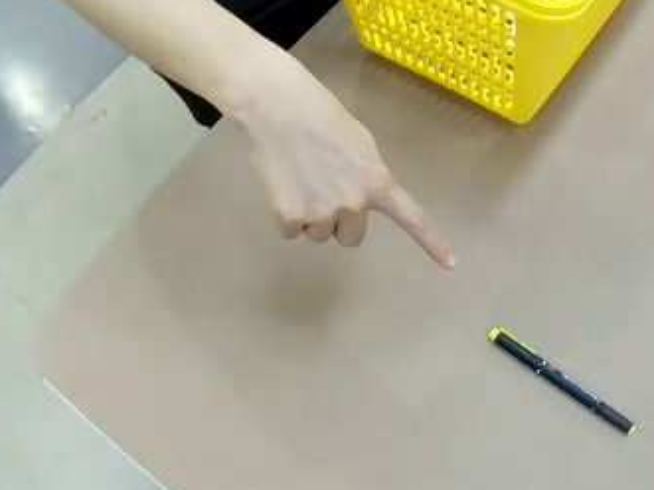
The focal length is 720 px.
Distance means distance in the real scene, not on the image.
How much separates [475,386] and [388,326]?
8.3 cm

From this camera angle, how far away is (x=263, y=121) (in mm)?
451

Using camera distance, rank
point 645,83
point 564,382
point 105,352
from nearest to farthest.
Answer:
1. point 564,382
2. point 105,352
3. point 645,83

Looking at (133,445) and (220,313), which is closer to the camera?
(133,445)

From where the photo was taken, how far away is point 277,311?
1.906ft

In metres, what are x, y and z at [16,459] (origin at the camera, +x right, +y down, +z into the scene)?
(-0.713, 0.468, 1.466)

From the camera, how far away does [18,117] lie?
1967mm

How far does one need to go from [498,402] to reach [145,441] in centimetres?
28.0

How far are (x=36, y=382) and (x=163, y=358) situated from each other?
1.134m

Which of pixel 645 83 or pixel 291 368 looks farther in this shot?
pixel 645 83

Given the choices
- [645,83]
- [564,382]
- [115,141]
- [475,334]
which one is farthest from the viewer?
[115,141]

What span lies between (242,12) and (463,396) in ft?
1.964

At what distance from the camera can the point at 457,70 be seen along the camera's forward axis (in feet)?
1.987

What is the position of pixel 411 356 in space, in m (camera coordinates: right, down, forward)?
(0.065, 0.087, 0.548)

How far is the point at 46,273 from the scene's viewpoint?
1.673m

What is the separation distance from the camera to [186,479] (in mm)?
527

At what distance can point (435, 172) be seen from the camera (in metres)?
0.619

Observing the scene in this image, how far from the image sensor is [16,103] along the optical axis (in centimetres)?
199.8

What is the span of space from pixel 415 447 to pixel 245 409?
13.5cm

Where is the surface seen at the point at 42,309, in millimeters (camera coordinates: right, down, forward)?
(-688, 146, 1628)

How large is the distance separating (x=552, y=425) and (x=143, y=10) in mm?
422

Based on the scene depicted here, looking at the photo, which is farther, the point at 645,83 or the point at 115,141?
the point at 115,141

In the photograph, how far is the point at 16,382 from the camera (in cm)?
155.2
